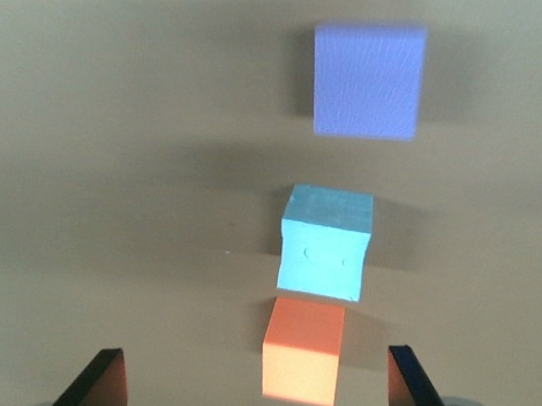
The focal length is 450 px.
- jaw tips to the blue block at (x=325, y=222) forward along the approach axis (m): 0.16
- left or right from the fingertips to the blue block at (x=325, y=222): right
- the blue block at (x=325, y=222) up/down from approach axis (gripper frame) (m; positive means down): -0.02
